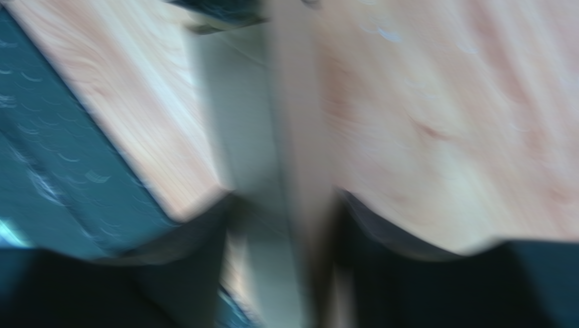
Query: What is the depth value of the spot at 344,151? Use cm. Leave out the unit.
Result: 21.8
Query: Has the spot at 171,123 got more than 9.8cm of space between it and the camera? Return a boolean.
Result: true
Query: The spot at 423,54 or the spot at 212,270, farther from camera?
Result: spot at 423,54
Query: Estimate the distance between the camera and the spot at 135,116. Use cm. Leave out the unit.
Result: 22.1
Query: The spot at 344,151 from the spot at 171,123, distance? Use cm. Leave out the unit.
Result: 13.2
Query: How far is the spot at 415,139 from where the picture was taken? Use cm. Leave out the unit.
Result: 21.3
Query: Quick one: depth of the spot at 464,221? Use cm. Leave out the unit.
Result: 22.5
